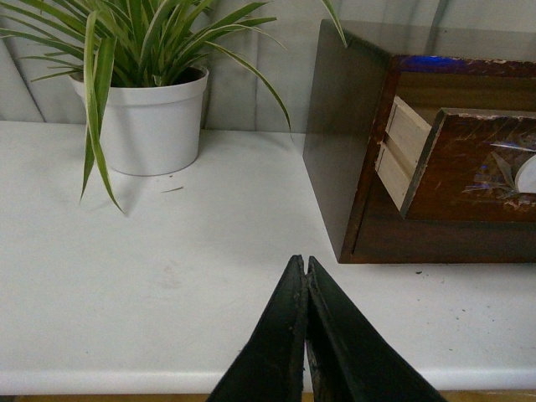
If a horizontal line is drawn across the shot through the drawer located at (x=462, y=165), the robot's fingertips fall below it.
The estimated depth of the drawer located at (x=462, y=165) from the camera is 21 cm.
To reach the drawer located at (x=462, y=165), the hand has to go right.
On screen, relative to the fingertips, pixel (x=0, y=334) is lower.
